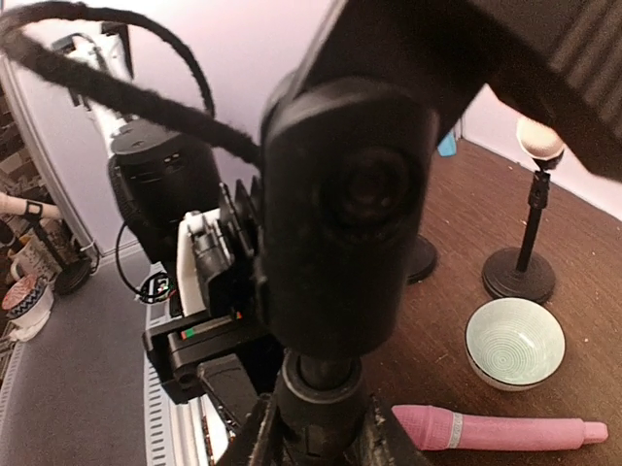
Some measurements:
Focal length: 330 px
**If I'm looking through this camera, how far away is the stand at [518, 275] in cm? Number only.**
39.0

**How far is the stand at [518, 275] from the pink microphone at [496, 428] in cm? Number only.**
22.7

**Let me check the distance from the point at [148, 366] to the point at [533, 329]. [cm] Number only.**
50.3

